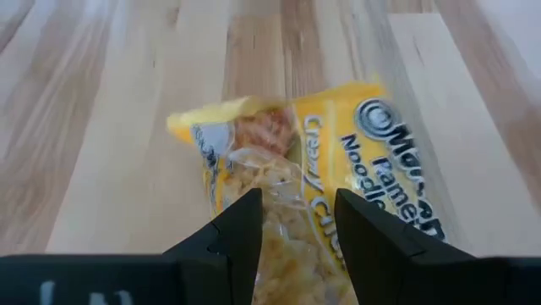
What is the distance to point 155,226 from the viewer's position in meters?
0.15

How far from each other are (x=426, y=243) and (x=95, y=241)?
156 millimetres

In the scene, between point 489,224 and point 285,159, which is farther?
point 489,224

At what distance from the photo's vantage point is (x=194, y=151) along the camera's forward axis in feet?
0.55

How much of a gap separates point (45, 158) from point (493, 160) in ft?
0.89

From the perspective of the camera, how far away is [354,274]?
0.09m

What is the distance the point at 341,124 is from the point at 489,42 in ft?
0.55

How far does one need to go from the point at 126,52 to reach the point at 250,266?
20.1cm

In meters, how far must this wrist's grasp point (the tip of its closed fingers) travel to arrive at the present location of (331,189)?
0.01

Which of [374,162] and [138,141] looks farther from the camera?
[138,141]

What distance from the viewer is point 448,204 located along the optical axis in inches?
5.85

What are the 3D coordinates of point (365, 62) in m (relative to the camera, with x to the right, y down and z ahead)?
(0.067, -0.067, 0.199)

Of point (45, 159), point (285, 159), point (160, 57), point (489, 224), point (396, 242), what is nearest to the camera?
point (396, 242)

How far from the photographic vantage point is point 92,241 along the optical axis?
0.14 m

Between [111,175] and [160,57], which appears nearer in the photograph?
[111,175]

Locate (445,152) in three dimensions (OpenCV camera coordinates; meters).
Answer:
(0.103, -0.001, 0.163)

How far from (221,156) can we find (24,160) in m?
0.14

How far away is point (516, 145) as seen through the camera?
164 mm

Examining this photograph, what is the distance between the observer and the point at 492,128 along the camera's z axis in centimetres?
17.0

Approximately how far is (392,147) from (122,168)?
151 mm

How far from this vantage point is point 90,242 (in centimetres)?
14.4

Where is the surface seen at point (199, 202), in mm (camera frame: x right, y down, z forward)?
(-41, 27, 152)

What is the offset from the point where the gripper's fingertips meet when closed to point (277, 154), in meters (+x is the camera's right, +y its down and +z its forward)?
(-0.009, -0.018, 0.012)

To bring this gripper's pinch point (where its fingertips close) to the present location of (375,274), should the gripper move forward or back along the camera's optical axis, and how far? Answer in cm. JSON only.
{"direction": "back", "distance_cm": 3.8}

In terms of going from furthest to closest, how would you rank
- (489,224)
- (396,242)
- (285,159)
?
(489,224) > (285,159) > (396,242)

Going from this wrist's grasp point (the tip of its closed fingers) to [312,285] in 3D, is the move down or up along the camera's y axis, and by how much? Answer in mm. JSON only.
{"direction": "down", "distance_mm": 30}

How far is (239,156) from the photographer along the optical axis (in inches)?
4.77
